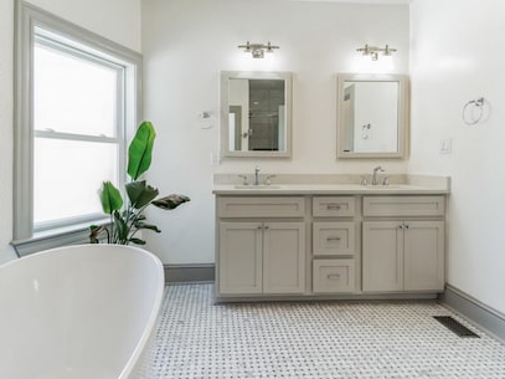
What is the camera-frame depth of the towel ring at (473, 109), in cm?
235.3
